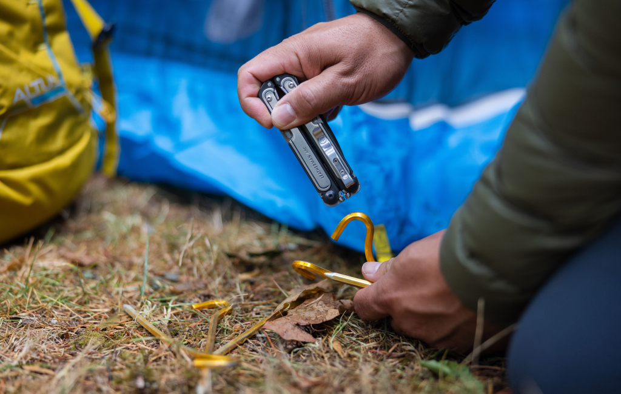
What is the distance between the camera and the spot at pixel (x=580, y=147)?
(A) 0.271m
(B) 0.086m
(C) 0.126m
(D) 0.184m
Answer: A
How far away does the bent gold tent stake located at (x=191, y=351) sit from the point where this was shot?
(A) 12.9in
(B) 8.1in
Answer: A
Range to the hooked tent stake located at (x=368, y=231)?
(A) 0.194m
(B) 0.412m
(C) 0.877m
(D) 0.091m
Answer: B
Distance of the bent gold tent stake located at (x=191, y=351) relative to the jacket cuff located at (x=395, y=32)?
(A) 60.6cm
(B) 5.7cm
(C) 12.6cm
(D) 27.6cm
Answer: D
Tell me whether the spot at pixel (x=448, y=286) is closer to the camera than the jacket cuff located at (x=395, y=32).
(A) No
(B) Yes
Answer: B
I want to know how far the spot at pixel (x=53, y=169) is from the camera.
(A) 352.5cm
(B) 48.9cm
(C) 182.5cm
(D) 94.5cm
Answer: B
